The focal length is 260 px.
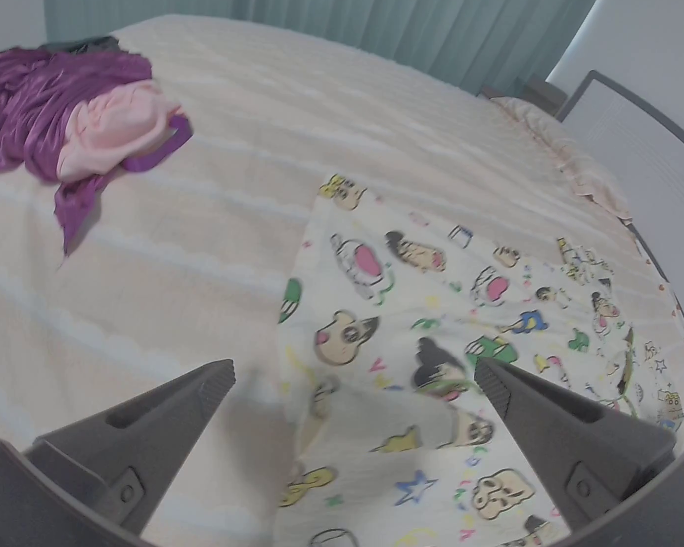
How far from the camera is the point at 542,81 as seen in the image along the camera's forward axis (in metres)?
0.977

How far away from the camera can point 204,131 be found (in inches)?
10.00

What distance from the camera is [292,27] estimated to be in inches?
36.23

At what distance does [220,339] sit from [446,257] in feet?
0.678

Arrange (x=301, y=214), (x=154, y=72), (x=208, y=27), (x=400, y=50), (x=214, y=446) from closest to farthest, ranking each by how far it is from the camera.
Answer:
(x=214, y=446)
(x=301, y=214)
(x=154, y=72)
(x=208, y=27)
(x=400, y=50)

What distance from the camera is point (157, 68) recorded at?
0.311m

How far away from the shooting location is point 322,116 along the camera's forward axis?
1.110ft

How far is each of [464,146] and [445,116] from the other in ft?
0.542

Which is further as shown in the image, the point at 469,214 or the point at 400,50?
the point at 400,50

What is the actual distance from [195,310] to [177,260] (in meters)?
0.044

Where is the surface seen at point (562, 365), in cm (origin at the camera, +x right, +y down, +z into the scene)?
(22.0, 10.2, 20.3)

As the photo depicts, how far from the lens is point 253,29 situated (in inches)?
24.48

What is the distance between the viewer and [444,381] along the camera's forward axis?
150 millimetres

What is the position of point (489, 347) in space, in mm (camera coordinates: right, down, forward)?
(117, 62, 186)

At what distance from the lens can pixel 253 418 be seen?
136 mm

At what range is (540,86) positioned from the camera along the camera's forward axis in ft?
3.222

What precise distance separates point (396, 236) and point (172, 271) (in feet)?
0.629

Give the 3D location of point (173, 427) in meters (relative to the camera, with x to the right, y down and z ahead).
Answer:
(-0.048, 0.045, 0.061)

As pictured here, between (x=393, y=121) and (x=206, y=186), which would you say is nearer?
(x=206, y=186)

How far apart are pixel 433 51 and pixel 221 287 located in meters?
1.532

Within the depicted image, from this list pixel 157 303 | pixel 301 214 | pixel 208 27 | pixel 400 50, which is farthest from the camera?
pixel 400 50

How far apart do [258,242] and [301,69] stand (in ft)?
1.604

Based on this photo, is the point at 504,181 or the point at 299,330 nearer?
the point at 299,330
